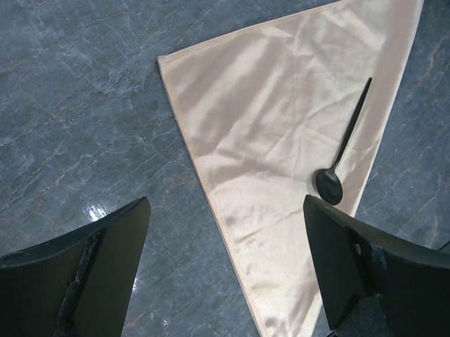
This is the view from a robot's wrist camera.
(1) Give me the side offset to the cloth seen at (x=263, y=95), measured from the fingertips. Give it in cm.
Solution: 4.7 cm to the right
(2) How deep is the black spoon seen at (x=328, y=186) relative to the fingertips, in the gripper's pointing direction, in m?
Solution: around 0.144 m
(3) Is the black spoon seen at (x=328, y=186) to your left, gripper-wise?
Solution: no
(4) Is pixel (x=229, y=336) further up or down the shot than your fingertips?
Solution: down
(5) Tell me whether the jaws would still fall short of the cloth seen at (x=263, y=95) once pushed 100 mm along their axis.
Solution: yes
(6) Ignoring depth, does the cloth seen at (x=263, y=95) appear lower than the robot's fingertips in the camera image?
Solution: no
